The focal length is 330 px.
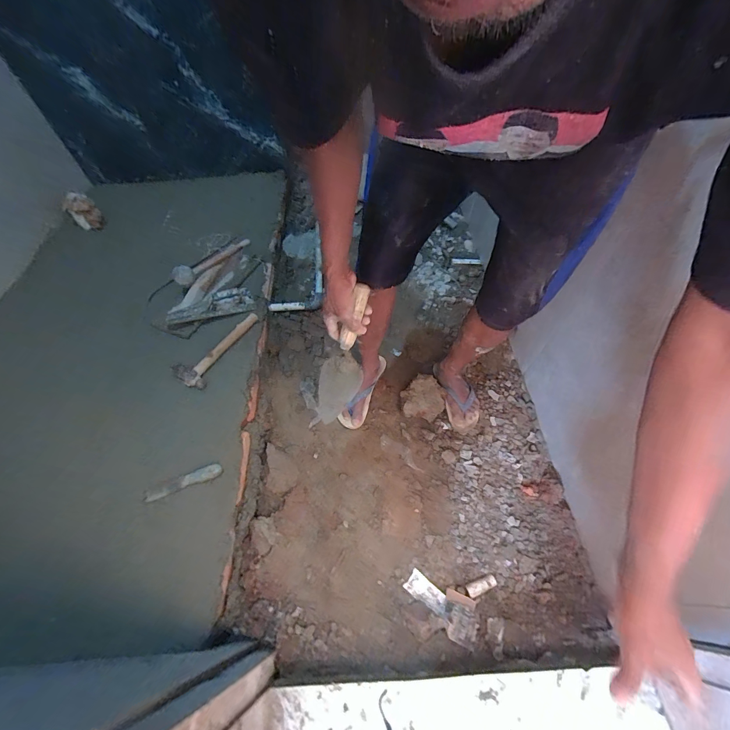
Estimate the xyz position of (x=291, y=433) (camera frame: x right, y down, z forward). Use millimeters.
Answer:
(-210, 199, 957)

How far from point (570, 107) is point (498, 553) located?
2.910 feet

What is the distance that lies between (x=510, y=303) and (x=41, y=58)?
77.66 inches

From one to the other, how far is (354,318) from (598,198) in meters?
0.45

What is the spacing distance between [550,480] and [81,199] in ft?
6.90

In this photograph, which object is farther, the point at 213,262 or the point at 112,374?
the point at 213,262

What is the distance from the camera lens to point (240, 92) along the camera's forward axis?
147.5cm

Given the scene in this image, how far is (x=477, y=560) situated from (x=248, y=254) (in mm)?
1271

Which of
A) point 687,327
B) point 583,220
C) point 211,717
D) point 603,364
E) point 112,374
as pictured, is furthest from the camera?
point 112,374

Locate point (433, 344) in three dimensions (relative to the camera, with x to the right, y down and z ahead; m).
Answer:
(0.245, -0.071, 1.183)

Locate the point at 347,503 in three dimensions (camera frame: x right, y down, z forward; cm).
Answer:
(-4.6, 36.0, 86.5)

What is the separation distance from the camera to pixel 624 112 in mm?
238

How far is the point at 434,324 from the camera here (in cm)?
123.2

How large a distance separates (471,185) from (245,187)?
1437 millimetres

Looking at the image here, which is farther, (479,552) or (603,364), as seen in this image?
(479,552)

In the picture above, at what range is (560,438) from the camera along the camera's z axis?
852 mm

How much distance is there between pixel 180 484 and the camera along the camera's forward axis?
0.82 m

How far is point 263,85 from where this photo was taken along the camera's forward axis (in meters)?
1.51

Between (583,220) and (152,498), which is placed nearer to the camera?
(583,220)

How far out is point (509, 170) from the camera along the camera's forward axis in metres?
0.55

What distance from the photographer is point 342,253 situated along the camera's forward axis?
1.837ft

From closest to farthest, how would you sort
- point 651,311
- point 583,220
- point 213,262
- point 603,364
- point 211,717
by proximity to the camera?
1. point 211,717
2. point 583,220
3. point 651,311
4. point 603,364
5. point 213,262

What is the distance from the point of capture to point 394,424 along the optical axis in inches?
38.24
